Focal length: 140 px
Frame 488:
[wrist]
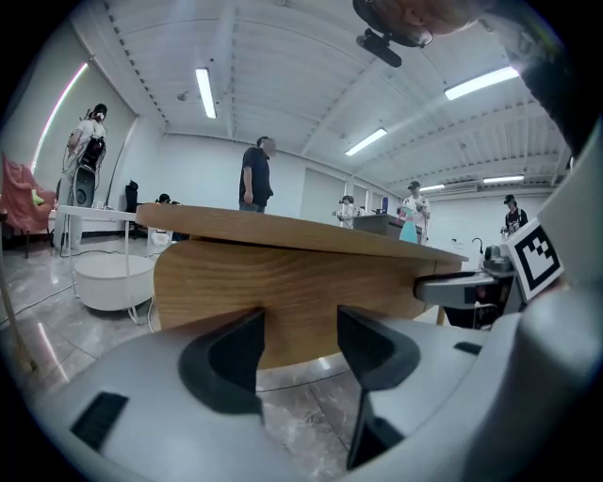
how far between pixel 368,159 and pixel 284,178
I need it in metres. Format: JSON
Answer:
{"answer_m": 2.39}
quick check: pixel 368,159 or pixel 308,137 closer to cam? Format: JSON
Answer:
{"answer": "pixel 308,137"}
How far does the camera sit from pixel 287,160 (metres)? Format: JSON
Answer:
{"answer_m": 3.48}
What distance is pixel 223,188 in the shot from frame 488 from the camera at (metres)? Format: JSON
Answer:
{"answer_m": 2.98}
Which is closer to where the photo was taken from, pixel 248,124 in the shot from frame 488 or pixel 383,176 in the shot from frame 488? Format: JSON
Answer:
{"answer": "pixel 248,124 in the shot from frame 488"}
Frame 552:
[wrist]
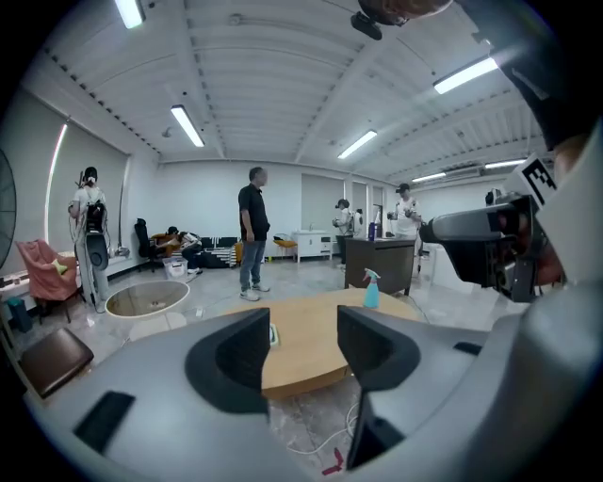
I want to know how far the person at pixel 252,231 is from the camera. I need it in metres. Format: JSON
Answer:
{"answer_m": 1.43}
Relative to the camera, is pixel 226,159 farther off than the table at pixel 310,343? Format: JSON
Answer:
{"answer": true}
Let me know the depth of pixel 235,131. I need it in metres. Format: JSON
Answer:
{"answer_m": 2.24}
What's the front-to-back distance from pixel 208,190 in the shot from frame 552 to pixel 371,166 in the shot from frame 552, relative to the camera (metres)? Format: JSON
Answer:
{"answer_m": 0.78}
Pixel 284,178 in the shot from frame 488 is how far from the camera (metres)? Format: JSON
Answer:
{"answer_m": 3.50}
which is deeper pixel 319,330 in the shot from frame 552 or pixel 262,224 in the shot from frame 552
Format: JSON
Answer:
{"answer": "pixel 262,224 in the shot from frame 552"}
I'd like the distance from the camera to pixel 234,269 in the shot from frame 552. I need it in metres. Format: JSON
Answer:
{"answer_m": 2.69}
